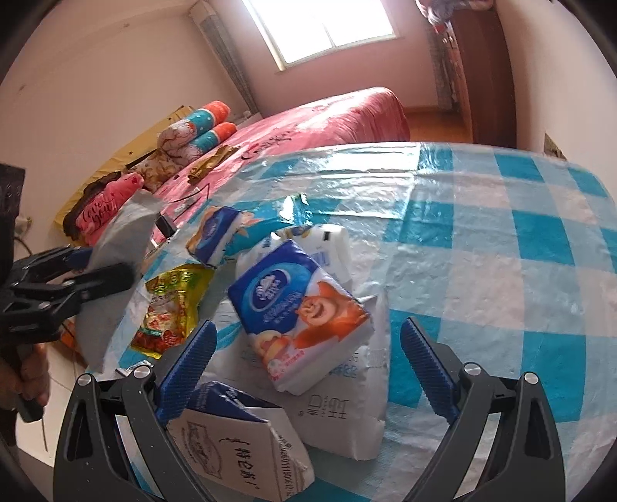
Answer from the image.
The 3D distance between pixel (358, 104) and pixel (363, 446) comes to 121.1 centimeters.
The 3D distance between pixel (356, 107) and pixel (159, 126) comes to 212.6 centimeters.
The 3D distance between pixel (295, 73) and pixel (342, 70) comes to 56.0 centimeters.
Pixel (363, 446) appears at a camera distance of 8.2 centimeters.
Pixel (159, 126) sits 183.2 centimeters from the camera.
Pixel (295, 73) sits 212.2 centimeters from the camera.
